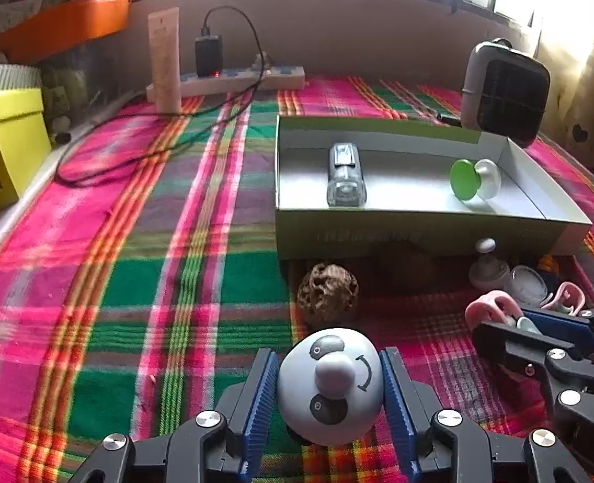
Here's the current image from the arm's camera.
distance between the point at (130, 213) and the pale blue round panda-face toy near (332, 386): 7.9in.
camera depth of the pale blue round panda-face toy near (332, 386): 3.8in.
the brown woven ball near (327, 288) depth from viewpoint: 5.5in.
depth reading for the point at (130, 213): 8.8in.
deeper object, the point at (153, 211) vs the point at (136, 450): The point at (153, 211).
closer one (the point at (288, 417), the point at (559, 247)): The point at (288, 417).
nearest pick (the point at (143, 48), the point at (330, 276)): The point at (330, 276).
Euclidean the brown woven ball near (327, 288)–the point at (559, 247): 7.6in.
